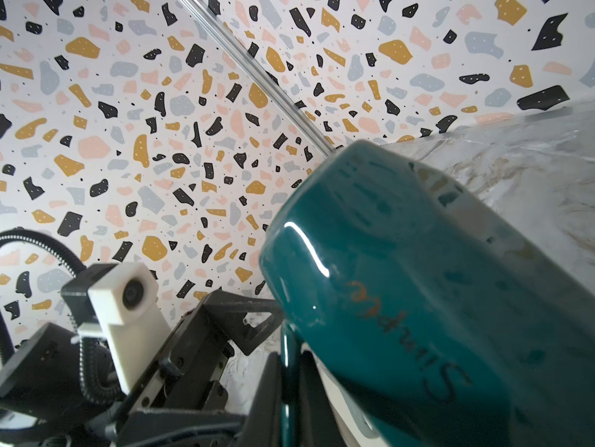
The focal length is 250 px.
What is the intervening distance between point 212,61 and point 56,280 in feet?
2.101

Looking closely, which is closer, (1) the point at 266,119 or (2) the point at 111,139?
(2) the point at 111,139

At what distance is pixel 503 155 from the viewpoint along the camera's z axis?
1.312 feet

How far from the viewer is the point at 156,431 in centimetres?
13.7

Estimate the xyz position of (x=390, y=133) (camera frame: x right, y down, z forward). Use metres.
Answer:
(0.236, -0.212, 0.643)

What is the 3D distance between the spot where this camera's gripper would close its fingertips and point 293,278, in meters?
0.040

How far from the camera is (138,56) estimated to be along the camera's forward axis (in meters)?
0.603

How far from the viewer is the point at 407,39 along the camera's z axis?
1.438 ft

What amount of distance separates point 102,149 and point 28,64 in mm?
200

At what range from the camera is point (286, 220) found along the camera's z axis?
0.075 m

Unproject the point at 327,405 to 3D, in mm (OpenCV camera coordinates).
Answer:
(8, 46, 68)

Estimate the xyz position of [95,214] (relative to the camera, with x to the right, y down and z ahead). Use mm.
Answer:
(-497, -20, 600)

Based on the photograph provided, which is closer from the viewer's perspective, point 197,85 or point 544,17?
point 544,17

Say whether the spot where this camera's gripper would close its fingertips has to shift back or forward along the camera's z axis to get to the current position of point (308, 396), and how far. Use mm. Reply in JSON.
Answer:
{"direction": "back", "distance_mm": 24}

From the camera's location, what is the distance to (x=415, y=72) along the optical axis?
1.563 ft

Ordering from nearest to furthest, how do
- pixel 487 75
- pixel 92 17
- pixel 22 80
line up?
pixel 487 75
pixel 22 80
pixel 92 17

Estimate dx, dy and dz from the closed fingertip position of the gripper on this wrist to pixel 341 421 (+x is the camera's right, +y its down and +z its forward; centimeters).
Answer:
(6.4, 21.3, 26.5)

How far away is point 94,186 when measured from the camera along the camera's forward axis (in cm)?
59.3

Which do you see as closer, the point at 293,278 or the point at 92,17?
the point at 293,278

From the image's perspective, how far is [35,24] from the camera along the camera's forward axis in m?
0.518

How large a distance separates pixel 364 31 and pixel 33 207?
78.5cm

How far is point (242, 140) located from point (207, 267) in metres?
0.363

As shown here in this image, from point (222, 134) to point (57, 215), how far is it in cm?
43.5

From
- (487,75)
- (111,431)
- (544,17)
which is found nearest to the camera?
(111,431)

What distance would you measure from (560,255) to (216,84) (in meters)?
0.761

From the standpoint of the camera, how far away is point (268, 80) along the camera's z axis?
0.722m

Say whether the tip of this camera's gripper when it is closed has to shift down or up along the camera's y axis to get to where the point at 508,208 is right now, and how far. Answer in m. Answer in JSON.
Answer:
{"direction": "up", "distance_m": 0.070}
